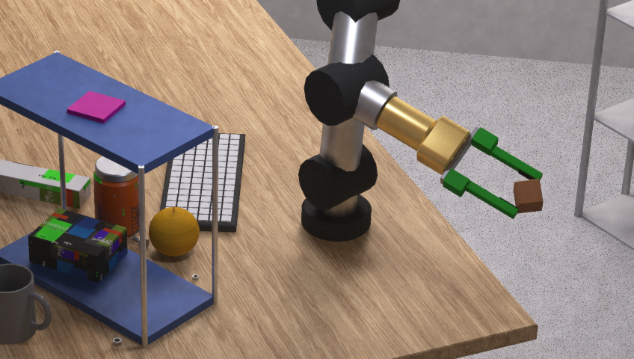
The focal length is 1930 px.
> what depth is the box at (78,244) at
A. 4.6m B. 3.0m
B. 3.0m
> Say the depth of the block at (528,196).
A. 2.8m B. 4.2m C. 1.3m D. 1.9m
A. 2.8m
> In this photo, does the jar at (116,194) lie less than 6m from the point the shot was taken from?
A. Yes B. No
A. Yes
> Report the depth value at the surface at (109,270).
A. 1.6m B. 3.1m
B. 3.1m
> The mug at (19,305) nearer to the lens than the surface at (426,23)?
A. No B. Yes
B. Yes
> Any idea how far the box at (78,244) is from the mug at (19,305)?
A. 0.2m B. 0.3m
A. 0.2m
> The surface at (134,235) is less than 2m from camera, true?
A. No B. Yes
A. No
